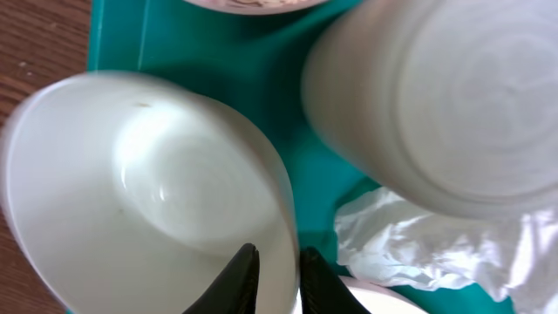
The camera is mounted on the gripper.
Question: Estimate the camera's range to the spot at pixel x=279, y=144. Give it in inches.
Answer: Somewhere near 5.7 in.

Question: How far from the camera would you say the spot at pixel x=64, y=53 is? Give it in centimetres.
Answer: Roughly 14.3 cm.

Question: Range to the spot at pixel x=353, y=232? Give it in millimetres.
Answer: Approximately 131 mm.

